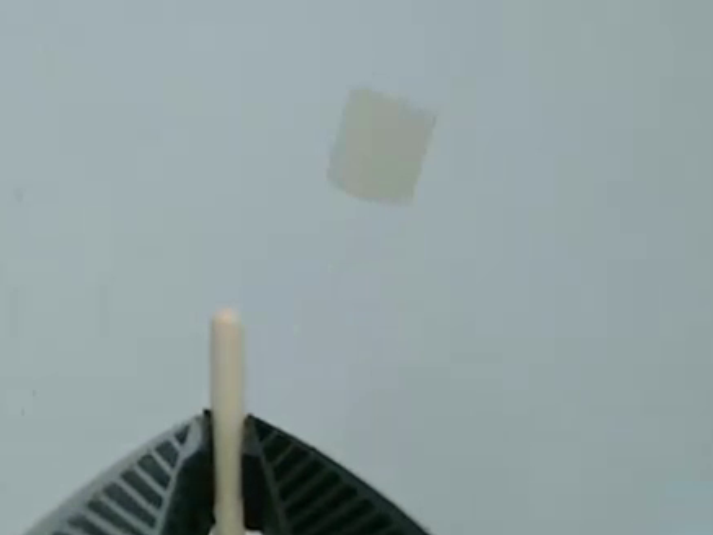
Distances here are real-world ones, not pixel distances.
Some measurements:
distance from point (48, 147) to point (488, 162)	23 centimeters
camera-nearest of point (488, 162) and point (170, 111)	point (170, 111)
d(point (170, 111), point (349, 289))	13 centimeters
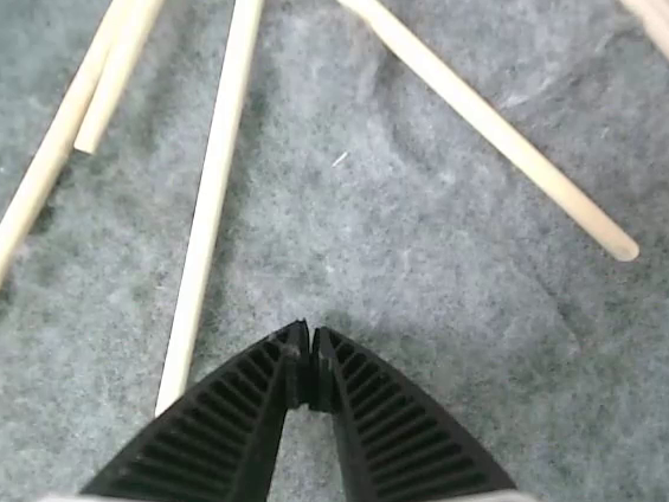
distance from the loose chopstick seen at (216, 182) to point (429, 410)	7 centimeters
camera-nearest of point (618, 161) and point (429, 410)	point (429, 410)
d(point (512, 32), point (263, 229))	7 centimeters
